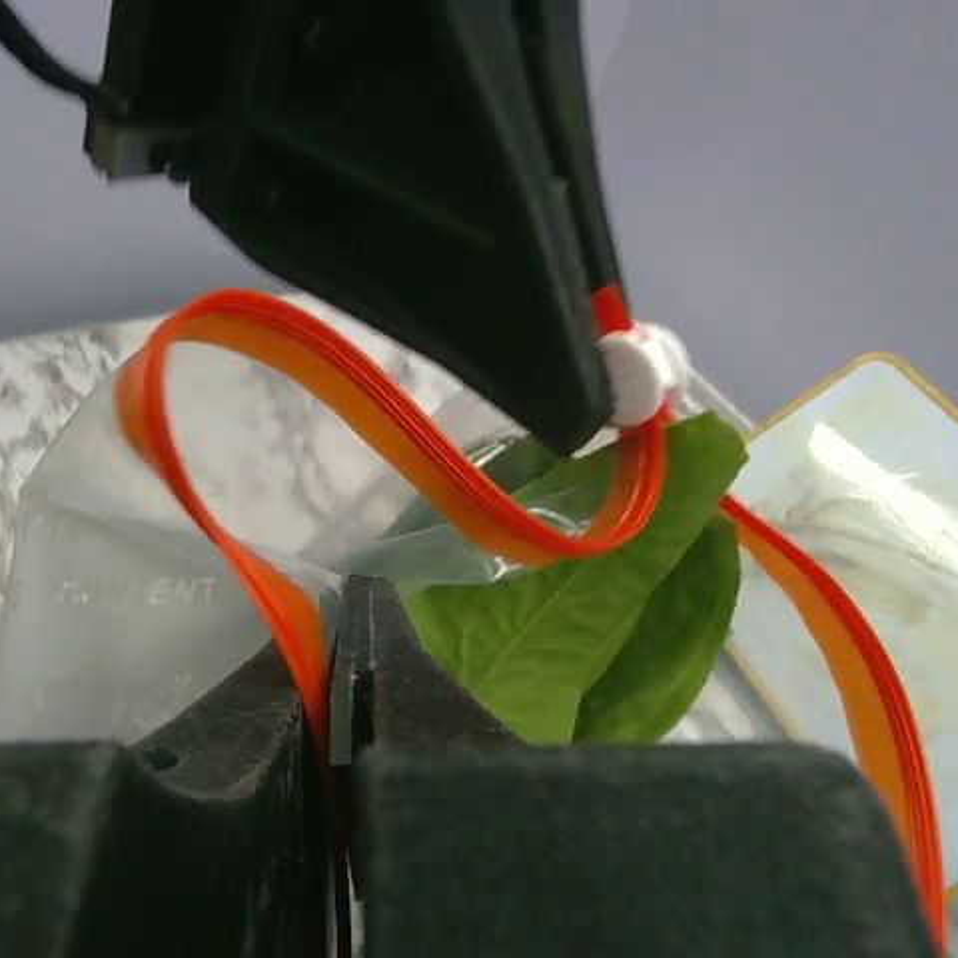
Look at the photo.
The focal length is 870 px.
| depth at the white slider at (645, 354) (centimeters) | 14 |
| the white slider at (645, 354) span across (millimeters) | 13 |
